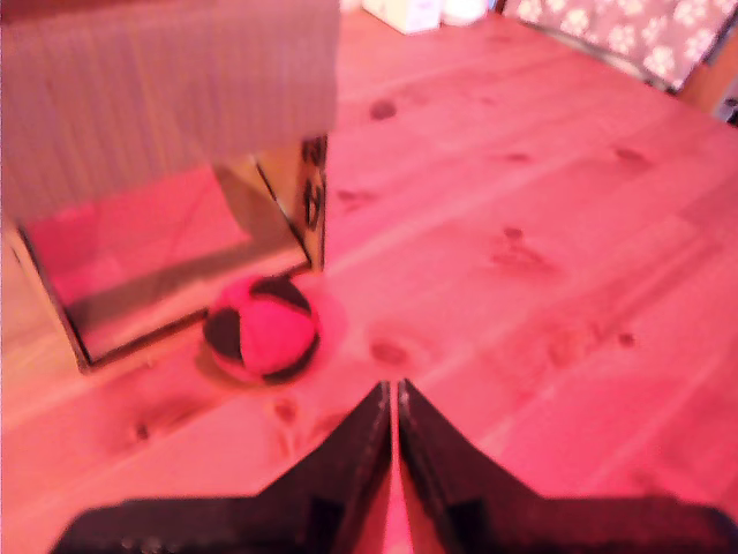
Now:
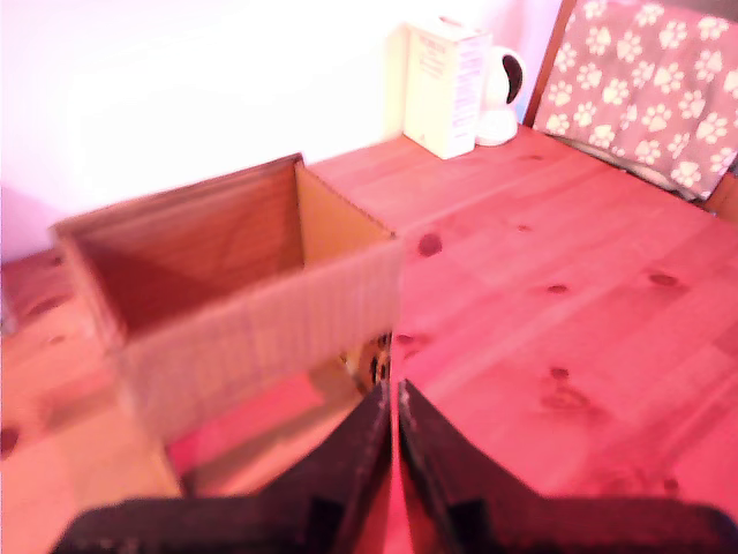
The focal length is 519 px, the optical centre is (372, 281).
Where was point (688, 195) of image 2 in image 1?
[660, 86]
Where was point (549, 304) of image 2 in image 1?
[508, 170]
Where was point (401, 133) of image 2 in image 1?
[360, 5]
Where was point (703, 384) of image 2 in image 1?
[665, 250]
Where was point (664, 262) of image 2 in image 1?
[632, 140]
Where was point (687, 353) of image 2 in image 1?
[650, 221]
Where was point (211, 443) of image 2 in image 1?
[106, 273]
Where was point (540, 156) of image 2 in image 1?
[508, 38]
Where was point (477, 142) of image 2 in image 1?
[443, 20]
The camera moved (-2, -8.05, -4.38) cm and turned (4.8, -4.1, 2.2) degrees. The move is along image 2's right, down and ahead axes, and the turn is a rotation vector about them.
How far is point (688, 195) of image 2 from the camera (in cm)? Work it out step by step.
Match in image 1: (660, 86)
Lens distortion: small
Corrected for the turn = (660, 86) rotated by (-4.8, 4.1, -2.2) degrees = (694, 115)
Shift in y = 115 - 195 = -80 px
Pixels from centre = 115 - 281 = -166 px
Depth = (focal length * move down - pixels from centre * move ahead) / shift = (519 * (-8.05) - (-166) * (-4.38)) / (-80) = (-4177.95 - 727.08) / (-80) = -4905.03 / (-80) = 61.3 cm
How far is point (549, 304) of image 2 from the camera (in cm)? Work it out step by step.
Match in image 1: (508, 170)
Lens distortion: small
Corrected for the turn = (508, 170) rotated by (-4.8, 4.1, -2.2) degrees = (543, 207)
Shift in y = 207 - 304 = -97 px
Pixels from centre = 207 - 281 = -74 px
Depth = (focal length * move down - pixels from centre * move ahead) / shift = (519 * (-8.05) - (-74) * (-4.38)) / (-97) = (-4177.95 - 324.12) / (-97) = -4502.07 / (-97) = 46.4 cm
